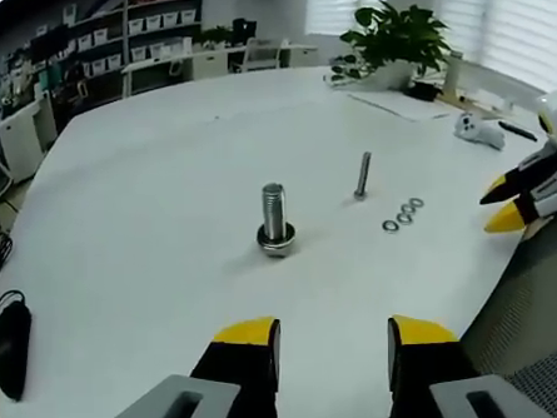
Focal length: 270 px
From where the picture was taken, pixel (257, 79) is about 0.947 meters away.
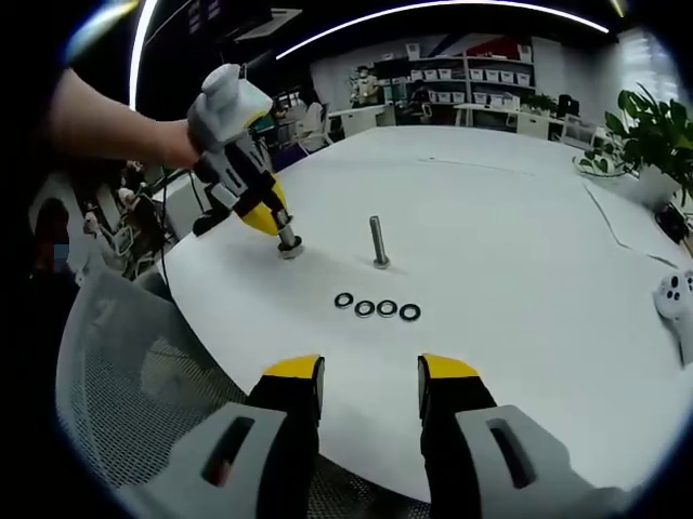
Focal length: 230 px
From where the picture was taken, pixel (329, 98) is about 4.516 meters away.
